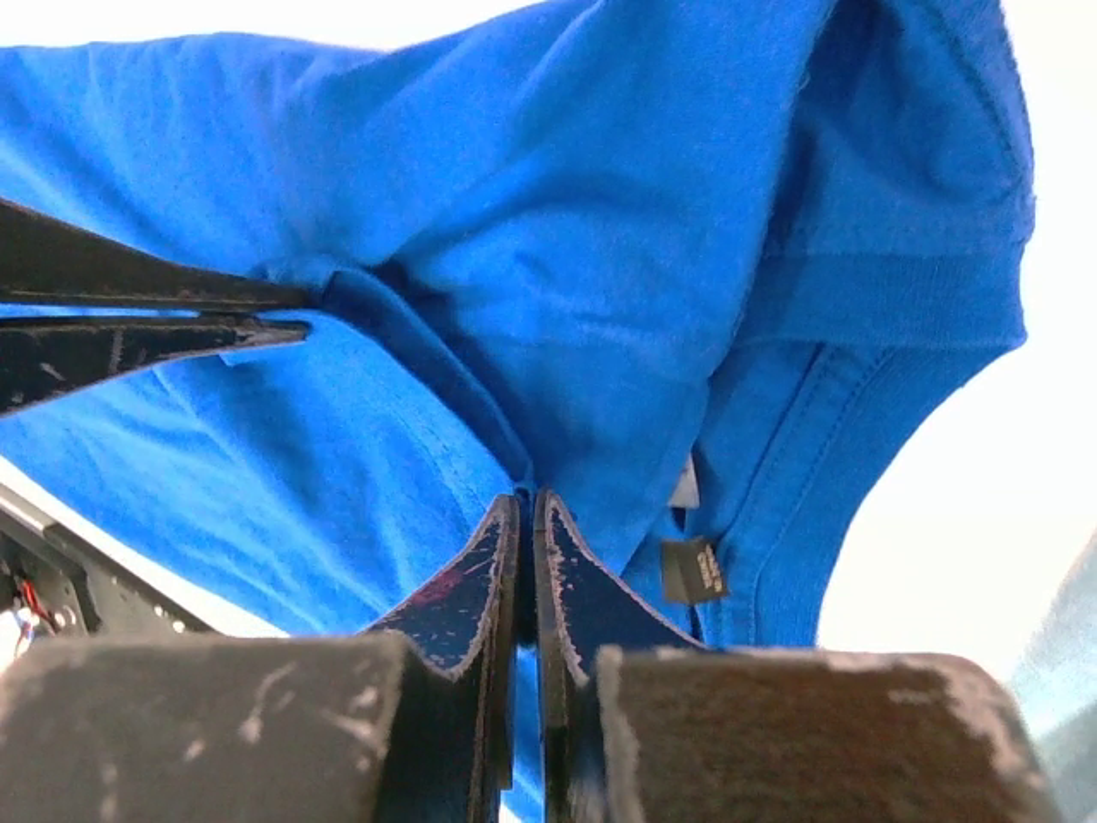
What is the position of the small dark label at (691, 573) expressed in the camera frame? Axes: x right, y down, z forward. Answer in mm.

(33, 35, 152)

